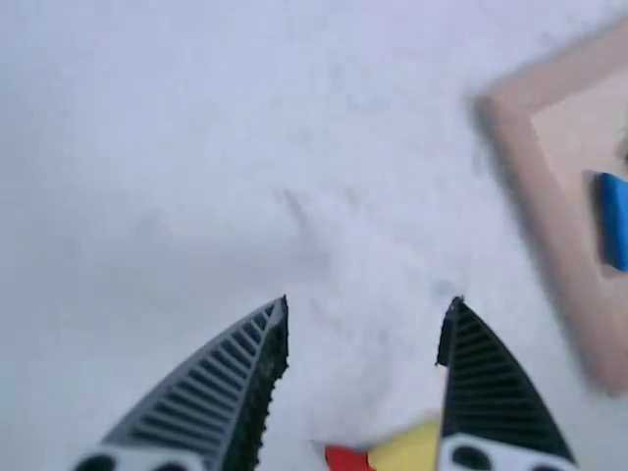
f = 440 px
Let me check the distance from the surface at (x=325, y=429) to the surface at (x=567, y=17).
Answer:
18.0 centimetres
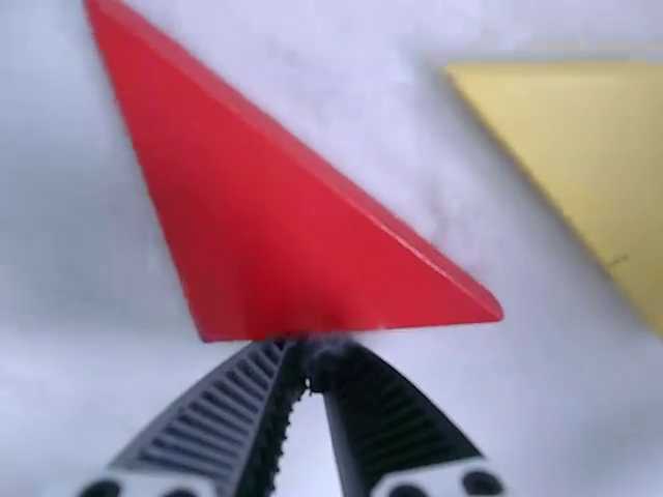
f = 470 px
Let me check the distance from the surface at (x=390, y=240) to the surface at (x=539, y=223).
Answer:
3.4 centimetres
